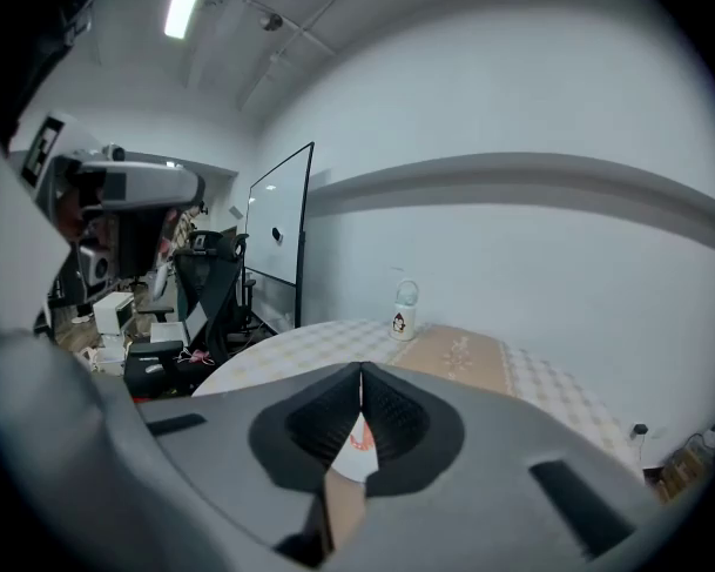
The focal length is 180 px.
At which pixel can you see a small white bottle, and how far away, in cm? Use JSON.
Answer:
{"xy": [405, 309], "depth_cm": 59.3}

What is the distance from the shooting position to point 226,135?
170.6 centimetres

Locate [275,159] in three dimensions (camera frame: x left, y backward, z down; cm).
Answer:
(91.5, -158.6, -138.2)

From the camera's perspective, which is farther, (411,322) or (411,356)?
(411,322)

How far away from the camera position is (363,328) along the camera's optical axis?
70.8cm

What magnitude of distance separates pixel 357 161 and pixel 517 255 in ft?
2.982

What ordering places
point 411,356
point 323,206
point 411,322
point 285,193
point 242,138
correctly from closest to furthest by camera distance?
point 411,356 → point 411,322 → point 285,193 → point 323,206 → point 242,138

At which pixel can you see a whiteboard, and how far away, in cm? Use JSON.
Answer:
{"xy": [276, 227], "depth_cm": 116.0}

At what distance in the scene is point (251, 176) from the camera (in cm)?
213.5

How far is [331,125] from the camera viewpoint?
0.976 m

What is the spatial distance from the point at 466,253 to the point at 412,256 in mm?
263

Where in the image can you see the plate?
[353,458]

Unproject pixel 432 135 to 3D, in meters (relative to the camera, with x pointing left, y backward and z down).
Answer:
(-0.321, -0.579, -0.645)

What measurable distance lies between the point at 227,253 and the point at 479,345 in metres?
1.287

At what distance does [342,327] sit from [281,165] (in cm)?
127.7

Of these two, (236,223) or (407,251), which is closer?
(407,251)

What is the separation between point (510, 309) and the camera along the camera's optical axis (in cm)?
58.3

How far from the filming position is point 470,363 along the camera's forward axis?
1.493 ft

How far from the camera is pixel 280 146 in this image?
1516 mm

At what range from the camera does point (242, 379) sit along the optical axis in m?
0.330
